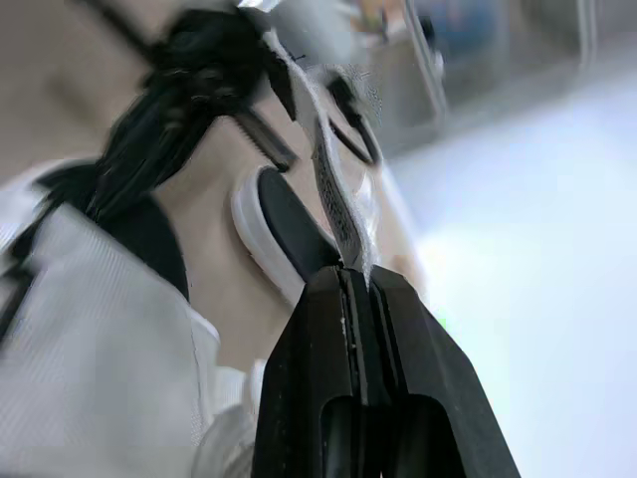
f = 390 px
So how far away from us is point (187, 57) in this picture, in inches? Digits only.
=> 7
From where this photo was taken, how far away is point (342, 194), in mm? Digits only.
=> 100
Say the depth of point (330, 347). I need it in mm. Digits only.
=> 62
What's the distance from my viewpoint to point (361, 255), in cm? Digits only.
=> 9
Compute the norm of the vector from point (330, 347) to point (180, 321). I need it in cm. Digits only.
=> 14
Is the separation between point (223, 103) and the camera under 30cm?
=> yes
